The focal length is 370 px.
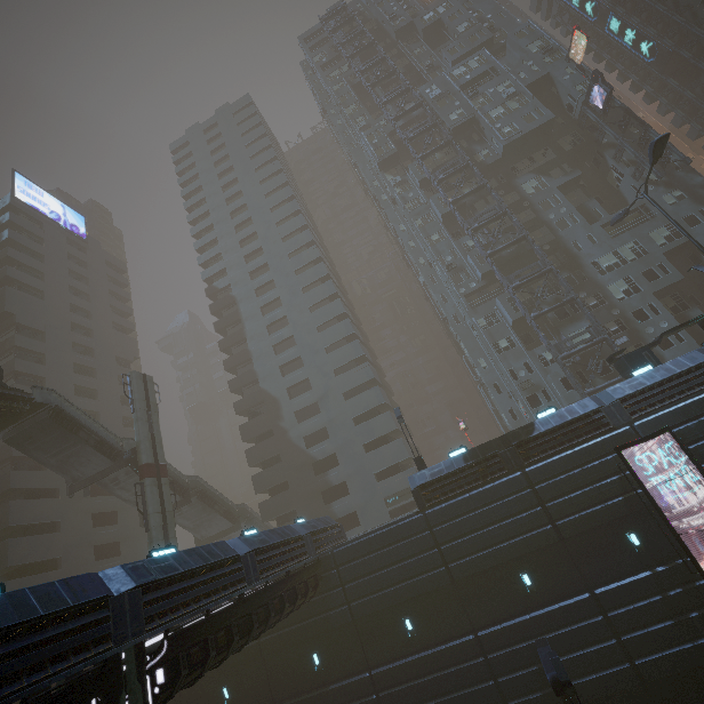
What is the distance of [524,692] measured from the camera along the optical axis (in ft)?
56.2

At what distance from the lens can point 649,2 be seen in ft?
149

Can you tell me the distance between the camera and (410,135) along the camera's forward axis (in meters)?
45.1

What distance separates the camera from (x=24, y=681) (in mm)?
7521

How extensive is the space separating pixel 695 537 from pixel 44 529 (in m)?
45.5

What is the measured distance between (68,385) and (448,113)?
5443 centimetres

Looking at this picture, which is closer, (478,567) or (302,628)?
(478,567)

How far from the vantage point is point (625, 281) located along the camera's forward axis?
34831 mm

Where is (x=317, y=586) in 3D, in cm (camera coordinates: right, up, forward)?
(-195, -1324, 2061)

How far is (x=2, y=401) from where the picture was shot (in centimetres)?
2229

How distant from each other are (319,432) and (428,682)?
2386 centimetres

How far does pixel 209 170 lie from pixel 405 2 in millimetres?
40697

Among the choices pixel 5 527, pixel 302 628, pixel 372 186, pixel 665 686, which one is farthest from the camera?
pixel 372 186

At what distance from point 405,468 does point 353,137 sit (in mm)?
45165

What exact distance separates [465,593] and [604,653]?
243 inches

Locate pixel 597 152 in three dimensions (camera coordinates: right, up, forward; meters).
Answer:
(27.28, 22.16, 40.65)

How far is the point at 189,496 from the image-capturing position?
107ft

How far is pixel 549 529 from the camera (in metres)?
18.8

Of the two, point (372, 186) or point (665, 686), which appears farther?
point (372, 186)

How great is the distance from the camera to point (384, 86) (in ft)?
176

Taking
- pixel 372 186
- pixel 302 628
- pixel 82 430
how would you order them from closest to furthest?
1. pixel 302 628
2. pixel 82 430
3. pixel 372 186

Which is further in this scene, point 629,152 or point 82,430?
point 629,152

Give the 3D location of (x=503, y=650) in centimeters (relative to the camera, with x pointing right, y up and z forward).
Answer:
(741, -1461, 1787)
